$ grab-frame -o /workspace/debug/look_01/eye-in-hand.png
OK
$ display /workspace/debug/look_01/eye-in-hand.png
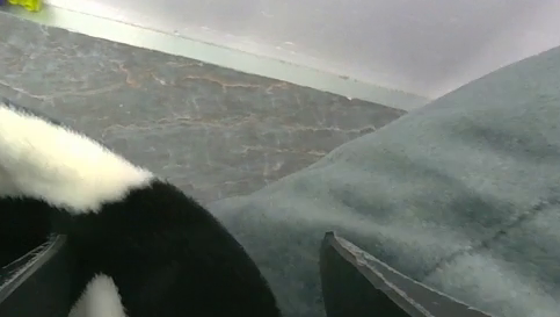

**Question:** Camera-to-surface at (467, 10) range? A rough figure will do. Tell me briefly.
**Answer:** 409 mm.

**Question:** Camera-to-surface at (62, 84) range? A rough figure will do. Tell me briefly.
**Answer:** Looks like 433 mm.

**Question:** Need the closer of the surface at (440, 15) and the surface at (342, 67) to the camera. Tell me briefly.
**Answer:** The surface at (440, 15).

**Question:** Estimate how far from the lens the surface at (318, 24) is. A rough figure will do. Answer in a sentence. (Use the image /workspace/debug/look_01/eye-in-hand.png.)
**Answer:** The depth is 445 mm.

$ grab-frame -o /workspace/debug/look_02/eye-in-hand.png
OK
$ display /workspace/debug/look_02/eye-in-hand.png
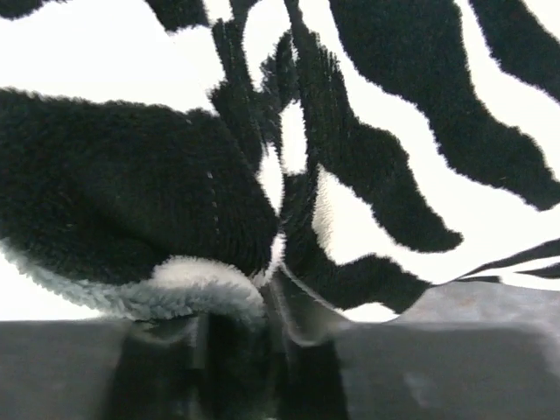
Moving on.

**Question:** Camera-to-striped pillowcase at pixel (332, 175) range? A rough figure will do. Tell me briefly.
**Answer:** Estimated at 131 mm.

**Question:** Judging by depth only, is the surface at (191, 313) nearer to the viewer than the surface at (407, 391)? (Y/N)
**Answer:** N

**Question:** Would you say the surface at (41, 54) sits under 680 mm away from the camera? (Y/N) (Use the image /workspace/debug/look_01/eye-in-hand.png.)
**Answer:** Y

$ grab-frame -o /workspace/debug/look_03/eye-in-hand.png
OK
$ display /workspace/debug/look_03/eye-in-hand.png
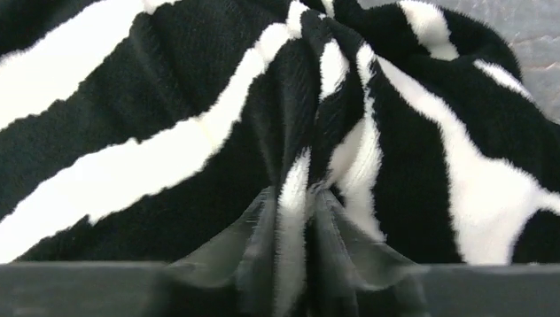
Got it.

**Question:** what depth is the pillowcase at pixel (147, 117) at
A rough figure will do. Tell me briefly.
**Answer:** Approximately 145 mm.

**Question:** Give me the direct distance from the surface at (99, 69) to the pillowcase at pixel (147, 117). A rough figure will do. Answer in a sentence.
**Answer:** The distance is about 32 mm.

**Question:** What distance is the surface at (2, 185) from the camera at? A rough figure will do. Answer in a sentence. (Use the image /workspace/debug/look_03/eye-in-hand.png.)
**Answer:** It's 148 mm away.

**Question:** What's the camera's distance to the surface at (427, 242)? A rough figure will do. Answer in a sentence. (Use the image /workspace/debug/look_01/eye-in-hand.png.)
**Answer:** That's 176 mm.

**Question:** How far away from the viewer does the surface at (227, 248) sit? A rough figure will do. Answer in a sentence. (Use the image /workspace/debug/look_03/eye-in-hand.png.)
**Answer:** I'd say 88 mm.

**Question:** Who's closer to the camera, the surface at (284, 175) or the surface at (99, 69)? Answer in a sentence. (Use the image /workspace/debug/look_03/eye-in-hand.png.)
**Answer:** The surface at (284, 175) is closer to the camera.

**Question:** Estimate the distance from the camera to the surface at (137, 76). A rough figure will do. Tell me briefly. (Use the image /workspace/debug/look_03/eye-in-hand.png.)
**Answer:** 150 mm.

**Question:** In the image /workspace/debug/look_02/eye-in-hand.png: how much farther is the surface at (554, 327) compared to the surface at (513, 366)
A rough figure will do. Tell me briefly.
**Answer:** Something like 354 mm.

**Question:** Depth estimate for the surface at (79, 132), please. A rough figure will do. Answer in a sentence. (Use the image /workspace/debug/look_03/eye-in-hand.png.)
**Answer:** The camera is 147 mm from the surface at (79, 132).

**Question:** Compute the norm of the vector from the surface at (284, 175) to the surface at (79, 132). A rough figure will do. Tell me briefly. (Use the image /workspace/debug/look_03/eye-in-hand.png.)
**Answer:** About 81 mm, straight-line.

